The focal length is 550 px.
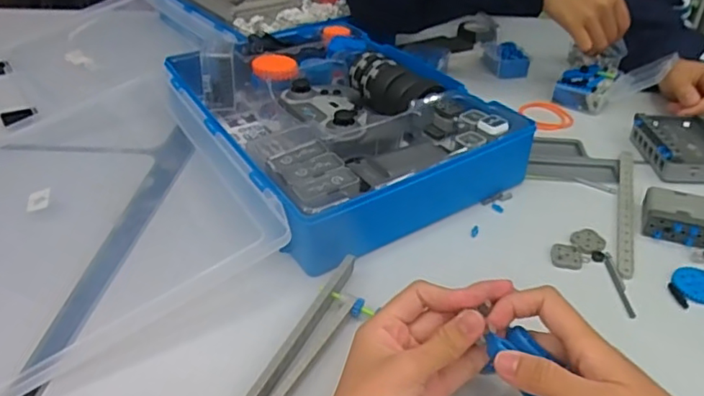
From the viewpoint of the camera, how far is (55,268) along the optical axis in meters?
0.46

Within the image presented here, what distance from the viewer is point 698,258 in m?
0.48

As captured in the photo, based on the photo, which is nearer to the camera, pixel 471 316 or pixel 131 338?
pixel 471 316

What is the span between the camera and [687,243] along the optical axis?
490mm

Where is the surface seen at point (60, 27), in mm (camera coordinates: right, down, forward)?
(-453, -264, 859)

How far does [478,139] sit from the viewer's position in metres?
0.53

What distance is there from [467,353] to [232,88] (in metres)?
0.43

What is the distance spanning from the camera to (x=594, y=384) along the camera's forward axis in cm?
28.5

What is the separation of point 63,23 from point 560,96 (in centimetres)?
74.9

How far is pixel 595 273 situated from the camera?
0.47m

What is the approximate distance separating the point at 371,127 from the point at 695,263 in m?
0.32

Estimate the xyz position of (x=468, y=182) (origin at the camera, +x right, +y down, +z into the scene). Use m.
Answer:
(0.111, -0.015, 0.523)

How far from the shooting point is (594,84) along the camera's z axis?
696mm

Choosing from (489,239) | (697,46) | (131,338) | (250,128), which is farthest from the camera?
(697,46)

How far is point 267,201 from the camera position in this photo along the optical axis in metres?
0.45

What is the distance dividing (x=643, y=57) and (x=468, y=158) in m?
0.41

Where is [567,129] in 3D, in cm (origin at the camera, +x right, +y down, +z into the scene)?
(25.7, -8.1, 65.9)

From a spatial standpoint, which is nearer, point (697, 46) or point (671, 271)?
point (671, 271)

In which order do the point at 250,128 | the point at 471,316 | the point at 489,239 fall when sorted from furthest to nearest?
the point at 250,128
the point at 489,239
the point at 471,316

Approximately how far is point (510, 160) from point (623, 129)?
0.21 metres

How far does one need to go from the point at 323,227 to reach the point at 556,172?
0.28 metres

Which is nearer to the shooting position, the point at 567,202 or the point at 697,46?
the point at 567,202

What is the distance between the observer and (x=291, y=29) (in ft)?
2.46
